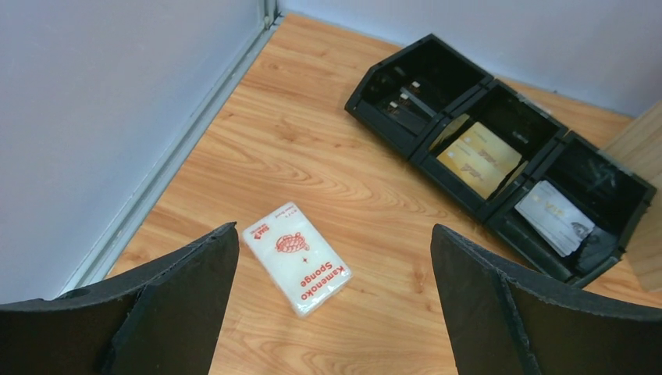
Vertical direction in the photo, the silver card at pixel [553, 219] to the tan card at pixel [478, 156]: up.
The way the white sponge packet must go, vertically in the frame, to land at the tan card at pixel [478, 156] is up.
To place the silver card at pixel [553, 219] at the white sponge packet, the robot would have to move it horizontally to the left in the image.
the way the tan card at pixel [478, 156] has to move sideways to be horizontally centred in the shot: left.
